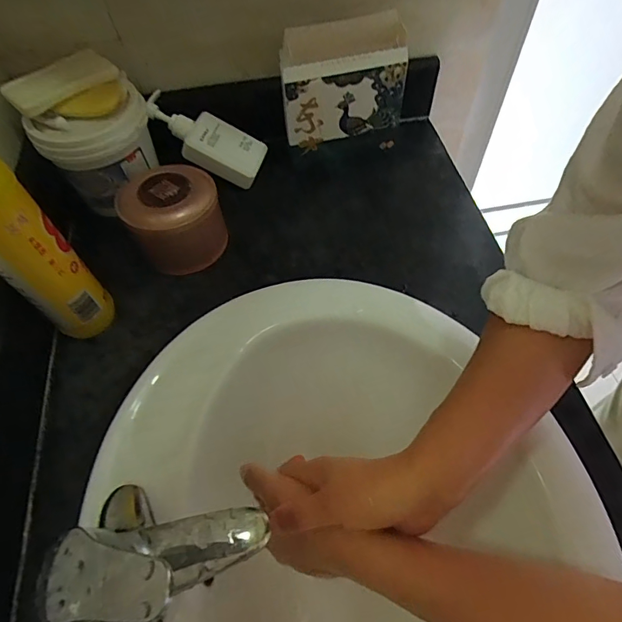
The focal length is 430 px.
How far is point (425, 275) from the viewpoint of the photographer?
1.546ft

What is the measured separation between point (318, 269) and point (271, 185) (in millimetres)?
156

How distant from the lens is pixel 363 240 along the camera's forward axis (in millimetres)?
501

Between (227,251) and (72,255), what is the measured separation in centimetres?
16.6

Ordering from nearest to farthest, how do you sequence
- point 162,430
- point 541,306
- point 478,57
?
point 541,306, point 162,430, point 478,57

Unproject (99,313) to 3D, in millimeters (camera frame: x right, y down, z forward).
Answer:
(-215, 2, 435)

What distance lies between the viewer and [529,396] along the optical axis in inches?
11.75

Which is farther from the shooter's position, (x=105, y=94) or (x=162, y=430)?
(x=105, y=94)

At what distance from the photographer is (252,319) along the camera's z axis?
44.1cm

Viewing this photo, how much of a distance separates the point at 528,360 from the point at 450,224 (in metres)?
0.254

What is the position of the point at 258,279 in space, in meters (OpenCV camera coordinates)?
(-0.058, -0.034, 0.475)

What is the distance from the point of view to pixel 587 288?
291 millimetres

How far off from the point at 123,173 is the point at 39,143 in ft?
0.273

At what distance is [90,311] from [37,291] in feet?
0.187

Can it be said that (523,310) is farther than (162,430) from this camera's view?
No

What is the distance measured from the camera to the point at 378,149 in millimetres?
567

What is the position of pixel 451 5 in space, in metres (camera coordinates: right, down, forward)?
(0.177, -0.384, 0.538)

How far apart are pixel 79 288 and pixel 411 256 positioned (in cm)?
34.3

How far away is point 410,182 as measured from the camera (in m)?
0.550

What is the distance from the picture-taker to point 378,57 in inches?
18.55

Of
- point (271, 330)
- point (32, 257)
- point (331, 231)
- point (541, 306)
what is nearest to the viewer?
point (541, 306)

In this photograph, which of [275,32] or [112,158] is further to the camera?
[275,32]

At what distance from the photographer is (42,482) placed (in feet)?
1.233
